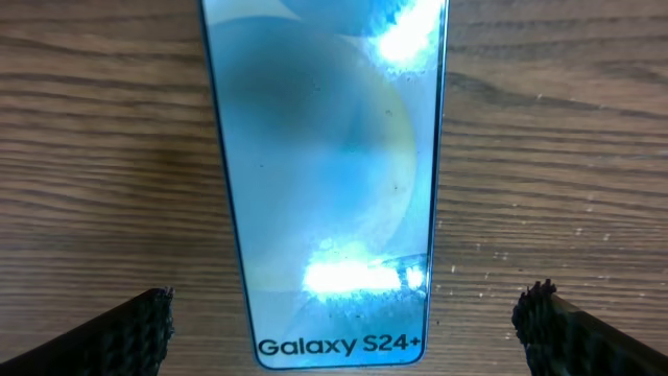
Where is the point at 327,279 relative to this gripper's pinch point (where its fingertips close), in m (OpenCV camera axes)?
(-0.002, 0.002, 0.040)

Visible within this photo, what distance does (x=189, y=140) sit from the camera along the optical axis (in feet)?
0.41

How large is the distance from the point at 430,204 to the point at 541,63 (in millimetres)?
63

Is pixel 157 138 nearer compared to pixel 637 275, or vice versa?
pixel 157 138

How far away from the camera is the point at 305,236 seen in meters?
0.13

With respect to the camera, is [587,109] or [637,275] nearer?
[587,109]

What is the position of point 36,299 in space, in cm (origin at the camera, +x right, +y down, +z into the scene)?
(-13.3, 4.9, 14.9)

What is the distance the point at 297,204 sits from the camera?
12.4cm

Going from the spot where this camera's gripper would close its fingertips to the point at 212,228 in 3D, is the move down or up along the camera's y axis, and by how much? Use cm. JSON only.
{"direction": "up", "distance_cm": 1.8}

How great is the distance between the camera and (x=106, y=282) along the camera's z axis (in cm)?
14.6

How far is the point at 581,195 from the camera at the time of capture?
0.14m

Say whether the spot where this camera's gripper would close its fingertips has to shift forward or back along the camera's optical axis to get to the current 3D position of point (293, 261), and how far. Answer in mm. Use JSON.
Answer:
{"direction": "forward", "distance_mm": 37}

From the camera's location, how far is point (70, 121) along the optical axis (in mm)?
124

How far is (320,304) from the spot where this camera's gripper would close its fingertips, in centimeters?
4.6

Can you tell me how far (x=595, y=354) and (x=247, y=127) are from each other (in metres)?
0.11

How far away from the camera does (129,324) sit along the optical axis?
77 millimetres

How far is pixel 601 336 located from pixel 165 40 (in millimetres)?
145

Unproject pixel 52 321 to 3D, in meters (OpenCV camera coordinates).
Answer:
(-0.129, 0.060, 0.153)

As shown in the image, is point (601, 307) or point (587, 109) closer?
point (587, 109)

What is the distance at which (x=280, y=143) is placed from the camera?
0.12 meters

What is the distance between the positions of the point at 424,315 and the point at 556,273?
63mm

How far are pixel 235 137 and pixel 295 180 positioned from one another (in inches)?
1.01

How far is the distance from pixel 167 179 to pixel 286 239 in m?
0.05

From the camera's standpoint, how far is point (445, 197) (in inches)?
5.34

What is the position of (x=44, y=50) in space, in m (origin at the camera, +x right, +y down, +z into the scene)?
(-0.100, -0.048, 0.116)
